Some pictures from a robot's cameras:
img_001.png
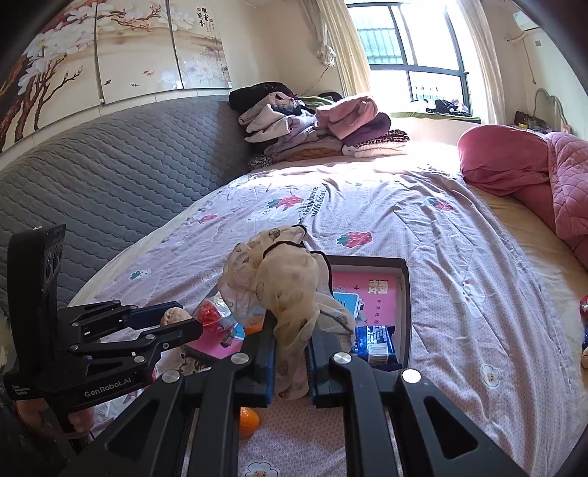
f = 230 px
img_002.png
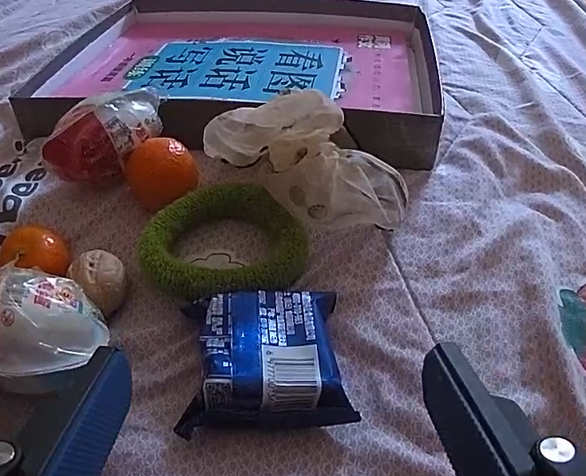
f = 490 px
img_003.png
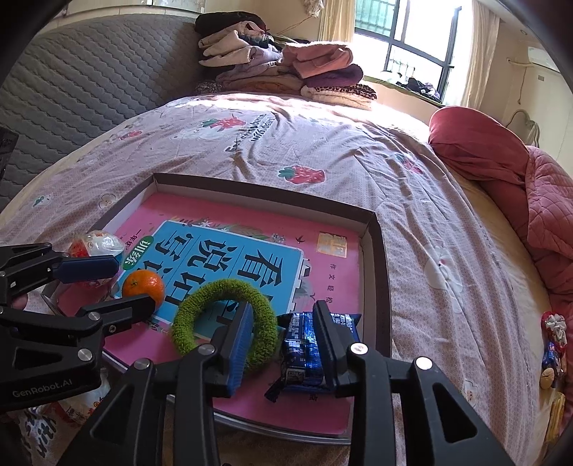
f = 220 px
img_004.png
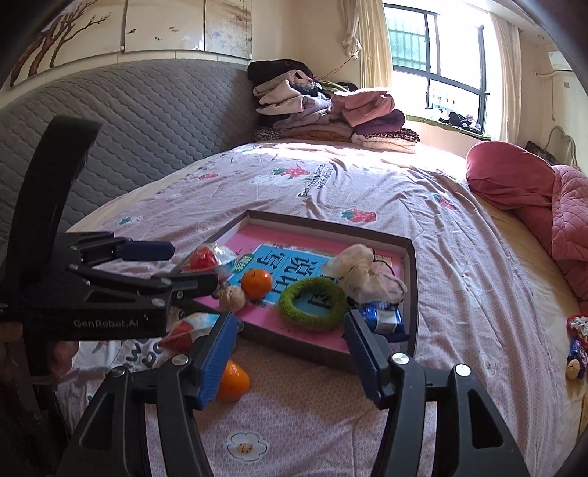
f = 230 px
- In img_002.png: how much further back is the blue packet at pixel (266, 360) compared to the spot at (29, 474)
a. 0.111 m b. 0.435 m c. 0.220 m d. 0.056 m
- a
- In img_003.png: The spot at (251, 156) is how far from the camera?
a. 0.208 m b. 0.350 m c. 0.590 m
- b
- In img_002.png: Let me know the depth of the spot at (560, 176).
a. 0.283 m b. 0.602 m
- a
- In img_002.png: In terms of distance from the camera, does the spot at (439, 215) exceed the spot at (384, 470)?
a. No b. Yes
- b
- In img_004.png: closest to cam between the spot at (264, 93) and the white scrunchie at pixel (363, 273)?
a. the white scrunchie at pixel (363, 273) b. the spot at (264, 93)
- a
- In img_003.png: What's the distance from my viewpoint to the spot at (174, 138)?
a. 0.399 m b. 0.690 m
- a
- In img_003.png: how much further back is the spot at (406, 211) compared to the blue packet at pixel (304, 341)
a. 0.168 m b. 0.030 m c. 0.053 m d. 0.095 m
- a
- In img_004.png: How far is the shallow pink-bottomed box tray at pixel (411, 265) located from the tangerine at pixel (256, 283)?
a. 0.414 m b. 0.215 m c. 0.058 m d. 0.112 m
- b
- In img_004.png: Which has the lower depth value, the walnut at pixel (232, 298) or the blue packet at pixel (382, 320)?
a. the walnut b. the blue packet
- b
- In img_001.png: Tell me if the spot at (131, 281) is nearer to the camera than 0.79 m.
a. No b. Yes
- b
